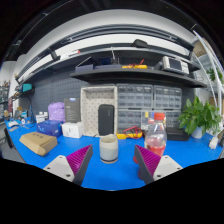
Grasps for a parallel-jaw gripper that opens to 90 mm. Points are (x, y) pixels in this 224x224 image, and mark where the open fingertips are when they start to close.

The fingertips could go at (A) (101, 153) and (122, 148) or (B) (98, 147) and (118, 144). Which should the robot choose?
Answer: B

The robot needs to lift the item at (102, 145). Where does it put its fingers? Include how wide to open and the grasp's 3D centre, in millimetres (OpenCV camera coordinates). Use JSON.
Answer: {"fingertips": [[98, 145], [119, 144]], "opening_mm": 90, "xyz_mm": [-15, 141, 348]}

